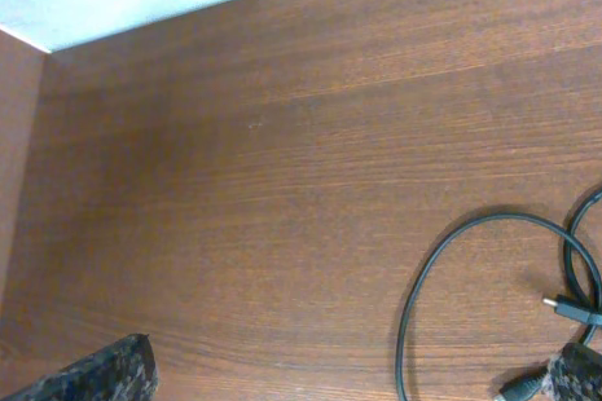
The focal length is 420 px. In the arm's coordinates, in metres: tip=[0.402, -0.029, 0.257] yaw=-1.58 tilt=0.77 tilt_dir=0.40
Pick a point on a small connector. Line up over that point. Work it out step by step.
Small connector: pixel (567, 308)
Where the gripper would land: (478, 328)
Offset right in the image ≈ 0.066 m
Offset up in the image ≈ 0.016 m
Image right, in the arm's axes = (cos(yaw), sin(yaw)) = (cos(-1.58), sin(-1.58)) = (-0.009, -1.000)
Image up, in the arm's axes = (-sin(yaw), cos(yaw)) = (1.000, -0.009)
Move = offset right * image right + offset up * image up = 0.066 * (-0.009, -1.000) + 0.016 * (1.000, -0.009) = (0.015, -0.066) m
New position = tip + move = (0.402, -0.029) + (0.015, -0.066) = (0.417, -0.095) m
Length of the move = sqrt(0.015^2 + (-0.066)^2) = 0.068 m
Already lined up (within 0.02 m)? 0.068 >= 0.02, so no
